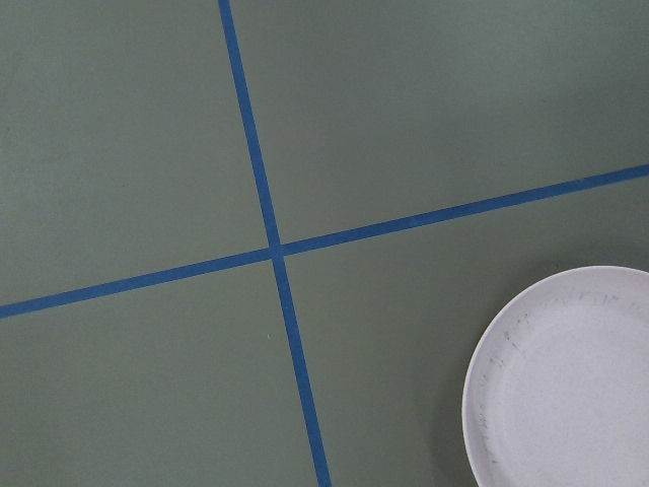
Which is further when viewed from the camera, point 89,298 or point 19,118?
point 19,118

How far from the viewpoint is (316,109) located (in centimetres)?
42.0

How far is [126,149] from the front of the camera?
417 mm

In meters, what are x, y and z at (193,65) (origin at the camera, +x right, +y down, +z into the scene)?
(-0.120, -0.164, 0.428)

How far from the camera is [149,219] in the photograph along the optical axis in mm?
407

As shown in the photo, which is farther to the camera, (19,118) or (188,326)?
(19,118)

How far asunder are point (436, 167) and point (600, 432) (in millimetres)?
250

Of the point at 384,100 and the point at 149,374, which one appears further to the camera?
the point at 384,100

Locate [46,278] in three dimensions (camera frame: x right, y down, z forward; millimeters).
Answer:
(-237, 27, 401)

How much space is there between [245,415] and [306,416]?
4.9cm

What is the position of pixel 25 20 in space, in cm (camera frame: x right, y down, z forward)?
(-28.0, -21.1, 43.8)

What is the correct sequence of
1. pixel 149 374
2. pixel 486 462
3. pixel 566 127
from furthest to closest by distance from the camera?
pixel 566 127
pixel 149 374
pixel 486 462

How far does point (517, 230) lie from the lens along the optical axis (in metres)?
0.402

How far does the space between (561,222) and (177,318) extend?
0.334 metres

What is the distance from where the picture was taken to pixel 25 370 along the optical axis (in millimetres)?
390

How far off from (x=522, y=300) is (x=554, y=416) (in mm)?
97

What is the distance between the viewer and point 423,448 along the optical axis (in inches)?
14.84

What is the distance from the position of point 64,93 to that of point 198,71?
0.123m

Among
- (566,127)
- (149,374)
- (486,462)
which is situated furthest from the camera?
(566,127)

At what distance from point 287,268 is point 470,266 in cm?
15.4

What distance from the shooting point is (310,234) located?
0.403 meters

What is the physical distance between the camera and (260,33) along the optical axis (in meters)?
0.432

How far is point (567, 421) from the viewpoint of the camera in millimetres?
373
